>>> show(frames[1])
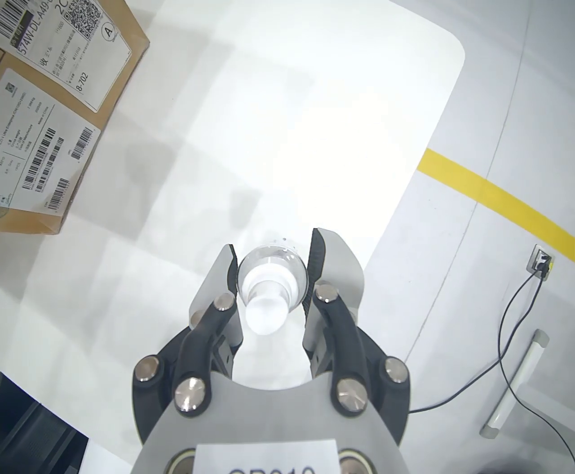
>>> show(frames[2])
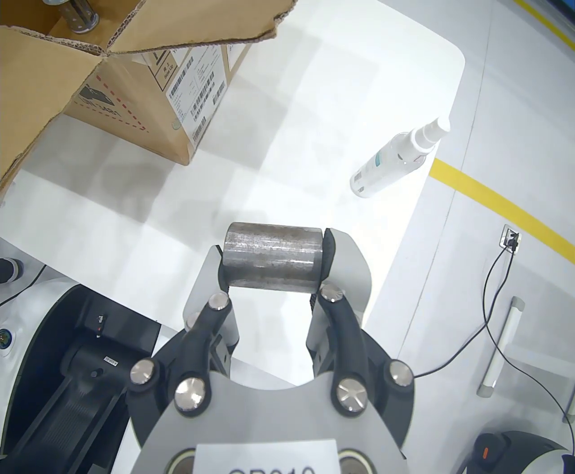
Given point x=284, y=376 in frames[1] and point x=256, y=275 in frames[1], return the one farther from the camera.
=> point x=284, y=376 in frames[1]
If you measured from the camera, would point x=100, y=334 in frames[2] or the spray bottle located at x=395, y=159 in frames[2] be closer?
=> spray bottle located at x=395, y=159 in frames[2]
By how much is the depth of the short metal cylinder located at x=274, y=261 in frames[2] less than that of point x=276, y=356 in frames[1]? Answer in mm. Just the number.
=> 110
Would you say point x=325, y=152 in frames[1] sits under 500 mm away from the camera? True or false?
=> True.
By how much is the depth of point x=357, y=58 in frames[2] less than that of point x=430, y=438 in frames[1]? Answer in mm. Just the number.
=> 467
